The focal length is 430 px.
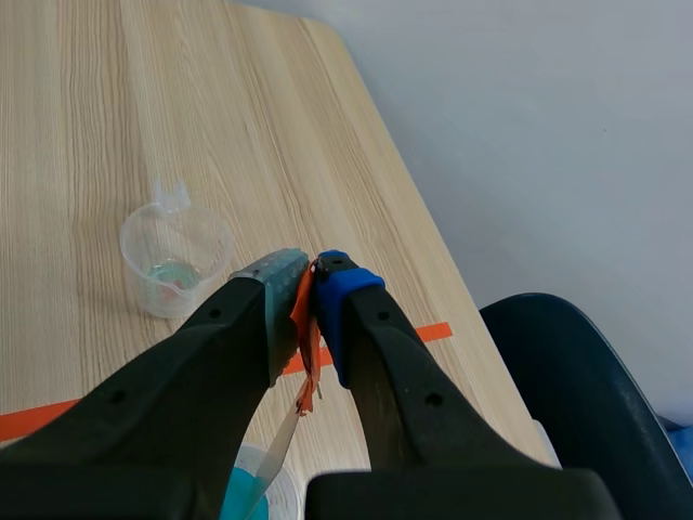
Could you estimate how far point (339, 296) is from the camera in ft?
0.339

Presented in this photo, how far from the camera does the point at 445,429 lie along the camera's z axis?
60 millimetres

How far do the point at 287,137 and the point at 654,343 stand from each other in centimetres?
135.0

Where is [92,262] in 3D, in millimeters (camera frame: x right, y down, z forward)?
(-258, 5, 416)

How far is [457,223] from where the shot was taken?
1158mm

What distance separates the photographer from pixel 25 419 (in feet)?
1.080

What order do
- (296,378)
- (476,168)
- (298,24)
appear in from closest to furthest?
(296,378) → (298,24) → (476,168)

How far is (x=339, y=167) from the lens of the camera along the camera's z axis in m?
0.640

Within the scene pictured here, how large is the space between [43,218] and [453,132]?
31.52 inches

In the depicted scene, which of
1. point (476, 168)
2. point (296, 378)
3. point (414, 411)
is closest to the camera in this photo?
point (414, 411)

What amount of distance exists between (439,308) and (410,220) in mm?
145

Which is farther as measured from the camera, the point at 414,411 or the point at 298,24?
the point at 298,24

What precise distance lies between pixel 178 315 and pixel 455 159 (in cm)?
78.6

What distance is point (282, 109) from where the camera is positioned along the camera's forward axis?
0.654 m

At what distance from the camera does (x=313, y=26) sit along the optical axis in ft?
2.688

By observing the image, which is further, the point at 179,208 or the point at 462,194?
the point at 462,194

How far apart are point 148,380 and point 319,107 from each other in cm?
68.5

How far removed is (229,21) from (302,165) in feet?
1.057

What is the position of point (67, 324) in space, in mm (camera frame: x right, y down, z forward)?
(-258, 60, 378)

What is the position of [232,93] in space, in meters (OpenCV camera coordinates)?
(-0.180, -0.244, 0.627)

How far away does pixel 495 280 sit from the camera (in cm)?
128.9

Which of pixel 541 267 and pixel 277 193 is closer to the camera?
pixel 277 193

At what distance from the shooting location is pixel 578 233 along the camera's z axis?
108.5 cm
